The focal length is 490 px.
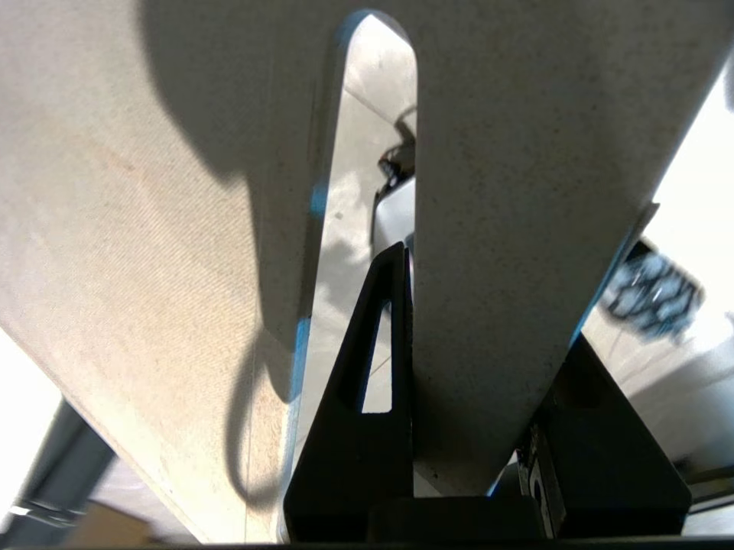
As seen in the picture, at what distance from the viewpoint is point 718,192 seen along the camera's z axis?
21.2 centimetres

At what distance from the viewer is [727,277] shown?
234mm

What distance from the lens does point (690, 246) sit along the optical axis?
23.2cm

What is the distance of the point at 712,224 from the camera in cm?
22.1

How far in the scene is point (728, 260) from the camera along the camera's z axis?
22.9 centimetres

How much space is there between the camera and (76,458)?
0.66 metres

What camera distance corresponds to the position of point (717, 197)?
213 mm

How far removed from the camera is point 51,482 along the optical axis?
63.8 cm

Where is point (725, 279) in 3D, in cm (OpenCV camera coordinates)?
(18.2, 0.2, 23.5)

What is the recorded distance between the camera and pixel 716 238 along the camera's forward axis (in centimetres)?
22.4
